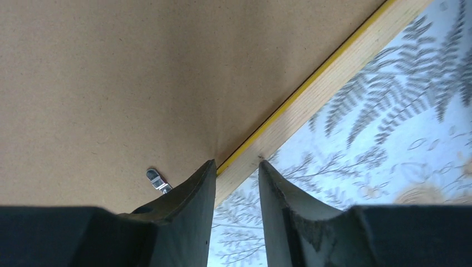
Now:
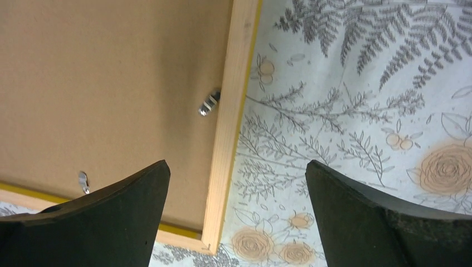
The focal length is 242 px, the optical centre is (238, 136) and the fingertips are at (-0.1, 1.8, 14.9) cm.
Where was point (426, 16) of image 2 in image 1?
[380, 83]
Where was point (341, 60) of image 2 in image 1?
[309, 126]
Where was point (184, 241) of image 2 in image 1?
out of view
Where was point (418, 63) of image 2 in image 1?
[377, 123]
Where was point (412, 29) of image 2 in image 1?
[369, 94]
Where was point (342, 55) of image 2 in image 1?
[310, 121]
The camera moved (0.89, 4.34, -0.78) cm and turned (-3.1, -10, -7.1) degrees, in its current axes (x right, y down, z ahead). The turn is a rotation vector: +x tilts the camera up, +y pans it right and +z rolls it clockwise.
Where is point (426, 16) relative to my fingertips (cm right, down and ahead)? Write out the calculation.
Match in image 1: (380, 83)
Lens distortion: small
Without the rotation = (380, 83) rotated by (3.1, 10, 7.1) degrees = (454, 85)
Shift in y = 85 − 16 = 69 px
Pixels from centre = 85 − 136 = -51 px
Depth = (focal length × move down − pixels from centre × move ahead) ÷ shift = (242 × 4.34 − (-51) × (-0.78)) ÷ 69 = (1050.28 − 39.78) ÷ 69 = 1010.5 ÷ 69 = 14.6 cm
Right of the camera ≈ 11.6 cm
Down from the camera ≈ -7.4 cm
Offset = (right, down, depth) − fingertips = (11.6, -7.4, 14.6) − (-0.1, 1.8, 14.9) = (11.7, -9.2, -0.3) cm
Would closing now pinch that exact spot? no
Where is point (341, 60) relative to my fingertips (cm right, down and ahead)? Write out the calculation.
Match in image 1: (309, 126)
Lens distortion: small
Without the rotation = (309, 126) rotated by (3.1, 10, 7.1) degrees = (360, 124)
Shift in y = 124 − 60 = 64 px
Pixels from centre = 124 − 136 = -12 px
Depth = (focal length × move down − pixels from centre × move ahead) ÷ shift = (242 × 4.34 − (-12) × (-0.78)) ÷ 64 = (1050.28 − 9.36) ÷ 64 = 1040.92 ÷ 64 = 16.3 cm
Right of the camera = (x − centre x) × depth ÷ focal length = (341 − 238) × 16.3 ÷ 242 = 6.9 cm
Down from the camera = (y − centre y) × depth ÷ focal length = (60 − 136) × 16.3 ÷ 242 = -5.1 cm
Offset = (right, down, depth) − fingertips = (6.9, -5.1, 16.3) − (-0.1, 1.8, 14.9) = (7.0, -6.9, 1.4) cm
Would closing now pinch that exact spot? no
